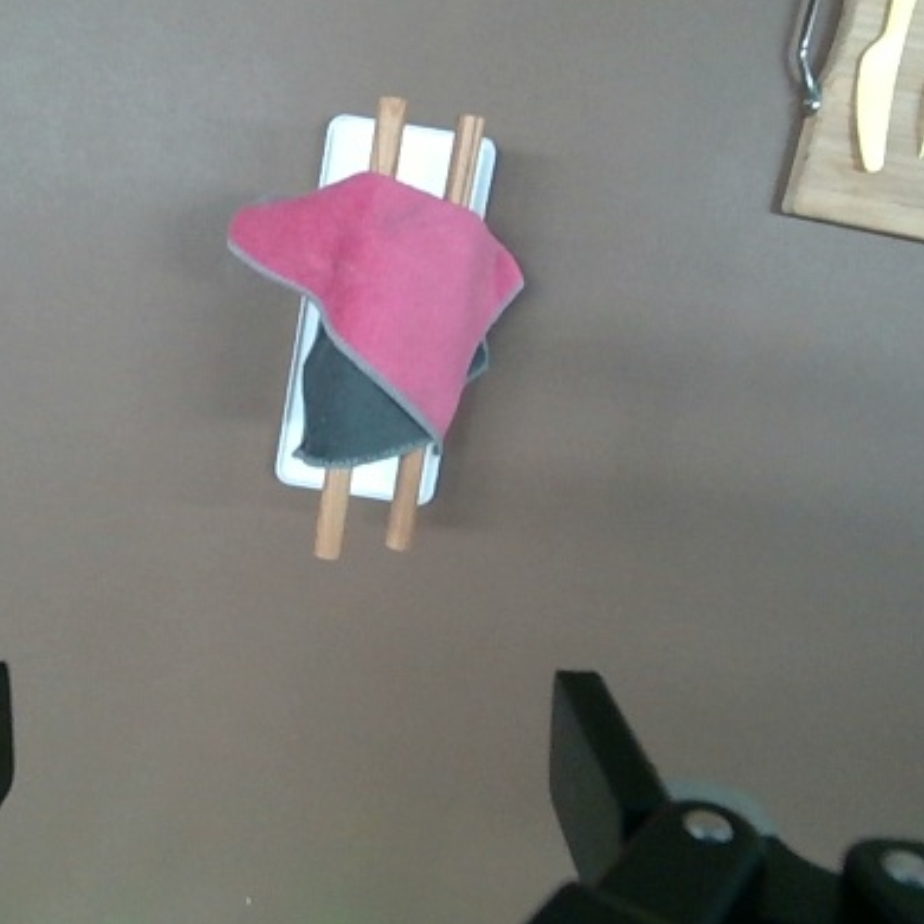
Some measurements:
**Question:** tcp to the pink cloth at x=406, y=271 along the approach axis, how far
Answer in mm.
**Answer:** 308 millimeters

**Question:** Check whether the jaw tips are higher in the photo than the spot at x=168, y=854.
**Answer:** Yes

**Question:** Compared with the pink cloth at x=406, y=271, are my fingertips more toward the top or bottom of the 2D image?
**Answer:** Bottom

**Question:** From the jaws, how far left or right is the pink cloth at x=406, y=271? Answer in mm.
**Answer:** Right 42 millimeters

